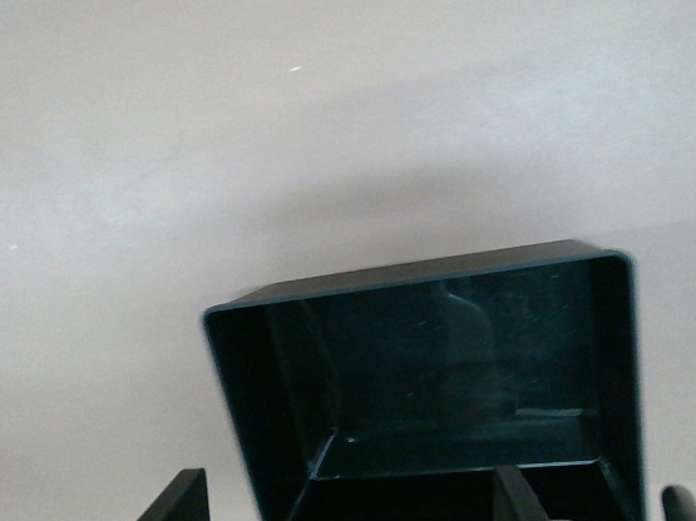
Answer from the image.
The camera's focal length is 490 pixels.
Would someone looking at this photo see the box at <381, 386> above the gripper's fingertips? Yes.
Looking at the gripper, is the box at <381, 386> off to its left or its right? Right.
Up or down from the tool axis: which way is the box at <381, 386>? Down.
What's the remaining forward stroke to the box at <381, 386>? 29.7 cm.
